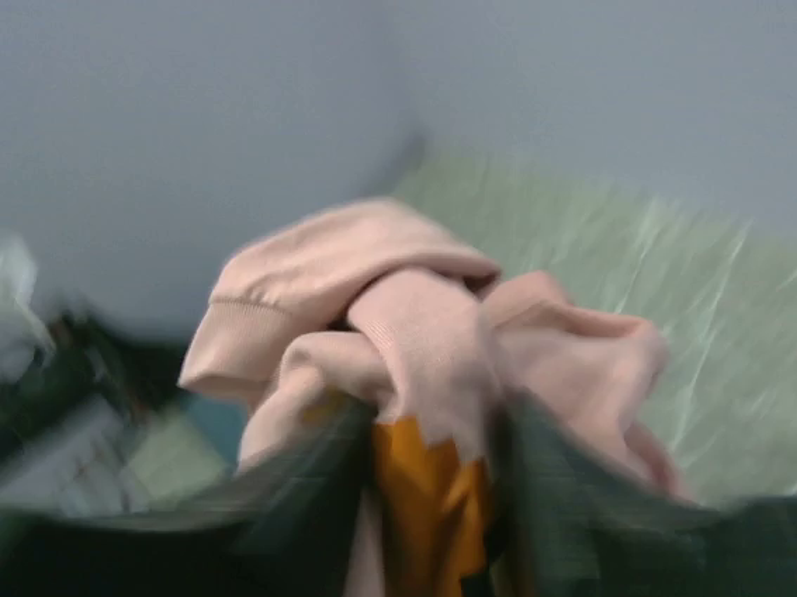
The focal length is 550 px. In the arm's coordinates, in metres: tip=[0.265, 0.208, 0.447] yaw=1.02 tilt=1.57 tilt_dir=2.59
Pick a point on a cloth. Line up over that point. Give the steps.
Cloth: pixel (363, 302)
Going straight down, the gripper lands at: (441, 402)
Gap right in the picture: about -0.008 m
Gap up in the picture: about 0.007 m
Picture right, in the arm's axes = (cos(yaw), sin(yaw)) = (cos(1.02), sin(1.02)) = (0.523, 0.852)
Picture up, in the arm's axes = (-sin(yaw), cos(yaw)) = (-0.852, 0.523)
Move = gap right * picture right + gap up * picture up = -0.008 * (0.523, 0.852) + 0.007 * (-0.852, 0.523) = (-0.010, -0.003) m
New position = tip + move = (0.265, 0.208) + (-0.010, -0.003) = (0.255, 0.205) m
Distance to move = sqrt((-0.010)^2 + (-0.003)^2) = 0.010 m
Lined up before moving (within 0.02 m)? 0.010 < 0.02, so yes
